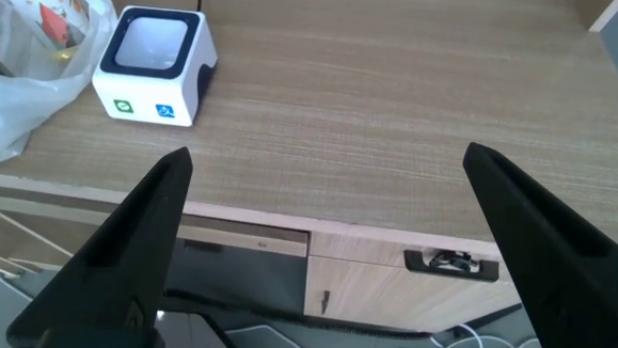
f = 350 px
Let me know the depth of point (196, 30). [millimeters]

around 369 millimeters

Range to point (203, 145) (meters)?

around 0.367 meters

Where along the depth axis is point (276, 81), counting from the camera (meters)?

around 0.423 meters

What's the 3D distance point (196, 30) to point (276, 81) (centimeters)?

around 10.6 centimeters

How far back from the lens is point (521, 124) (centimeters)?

around 40.9 centimeters

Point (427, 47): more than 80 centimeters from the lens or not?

no

